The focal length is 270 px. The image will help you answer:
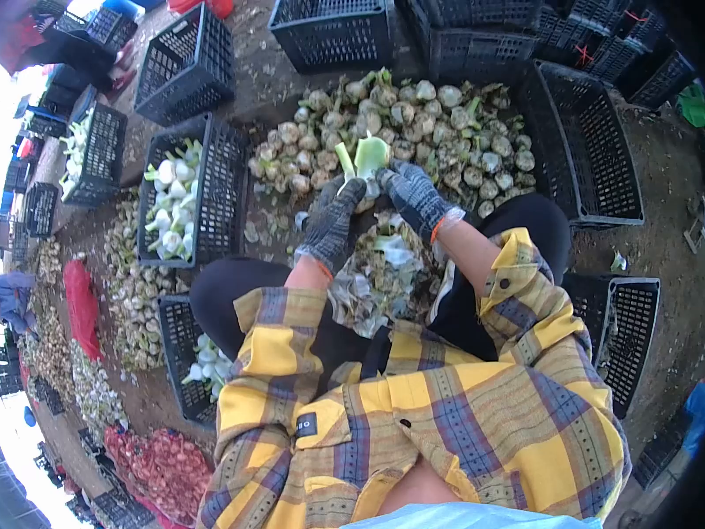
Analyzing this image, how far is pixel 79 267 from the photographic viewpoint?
0.989m

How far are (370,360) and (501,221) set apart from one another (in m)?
0.283

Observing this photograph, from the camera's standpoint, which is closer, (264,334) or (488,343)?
(264,334)

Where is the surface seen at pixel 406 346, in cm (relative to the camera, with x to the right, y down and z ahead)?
(8.3, 12.4, 39.2)

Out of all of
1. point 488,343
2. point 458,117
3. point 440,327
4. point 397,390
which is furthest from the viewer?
point 458,117

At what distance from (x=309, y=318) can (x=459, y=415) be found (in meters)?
0.211

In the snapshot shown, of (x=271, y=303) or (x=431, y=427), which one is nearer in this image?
(x=431, y=427)

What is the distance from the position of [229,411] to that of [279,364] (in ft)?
0.276

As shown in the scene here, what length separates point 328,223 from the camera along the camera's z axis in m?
0.332

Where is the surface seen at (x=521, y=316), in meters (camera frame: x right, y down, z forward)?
(0.205, 0.061, 0.275)

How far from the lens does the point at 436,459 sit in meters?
0.167

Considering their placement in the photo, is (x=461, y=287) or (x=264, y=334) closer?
(x=264, y=334)

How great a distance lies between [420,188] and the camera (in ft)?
0.995

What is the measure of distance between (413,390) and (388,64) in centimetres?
81.4

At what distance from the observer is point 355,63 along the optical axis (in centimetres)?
64.2

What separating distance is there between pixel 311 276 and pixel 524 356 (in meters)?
0.275

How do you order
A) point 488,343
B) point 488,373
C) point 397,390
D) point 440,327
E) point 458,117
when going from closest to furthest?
point 488,373 → point 397,390 → point 488,343 → point 440,327 → point 458,117

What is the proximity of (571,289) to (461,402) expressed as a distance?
0.702m

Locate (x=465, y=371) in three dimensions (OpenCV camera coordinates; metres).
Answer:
(0.130, 0.119, 0.270)

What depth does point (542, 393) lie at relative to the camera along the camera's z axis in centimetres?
17.7

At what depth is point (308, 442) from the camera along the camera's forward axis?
222mm

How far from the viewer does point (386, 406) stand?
259 mm

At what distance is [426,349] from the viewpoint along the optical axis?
0.382 m
